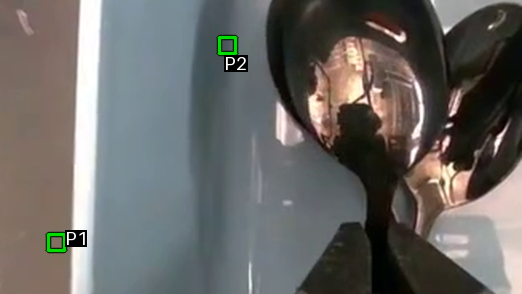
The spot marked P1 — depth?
15.1 cm
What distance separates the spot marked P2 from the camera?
14.8 cm
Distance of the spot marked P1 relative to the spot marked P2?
7.3 cm
